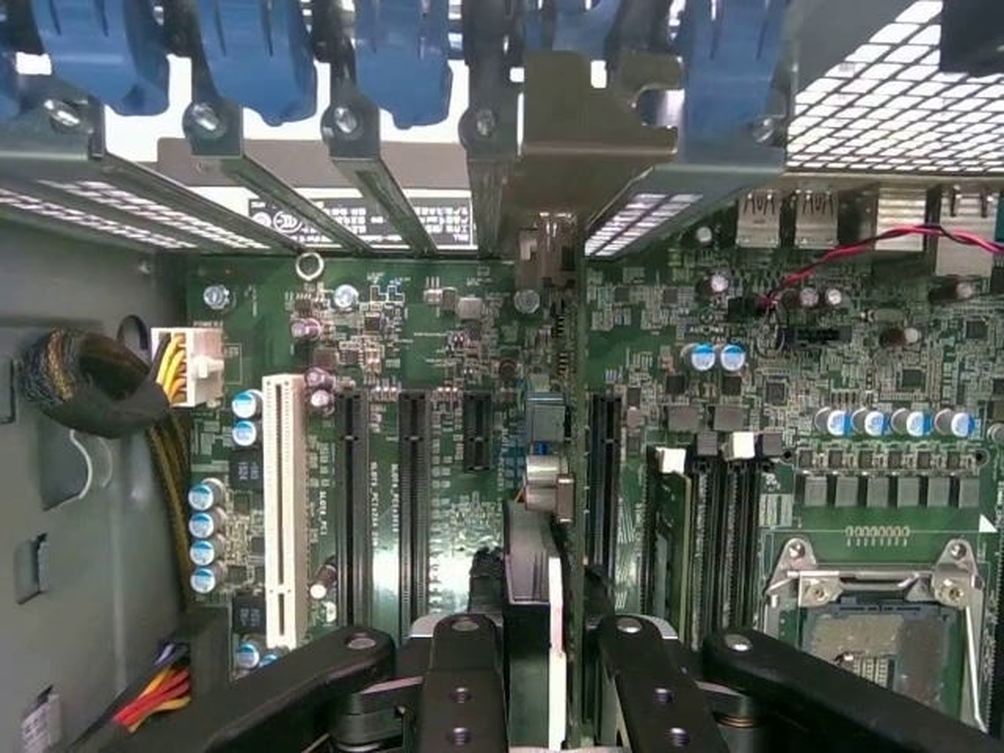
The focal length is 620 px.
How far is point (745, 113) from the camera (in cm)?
8.3
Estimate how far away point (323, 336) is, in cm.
20.0
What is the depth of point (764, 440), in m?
0.187
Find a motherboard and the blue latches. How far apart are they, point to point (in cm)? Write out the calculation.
Motherboard: pixel (440, 360), depth ≈ 20.1 cm
Blue latches: pixel (253, 55), depth ≈ 7.6 cm
Gap in the image plane ≈ 3.5 cm
Depth gap = 20.1 - 7.6 = 12.5 cm
Total distance = √(gap in the image plane² + depth gap²) = √(3.5² + 12.5²) = 13.0 cm
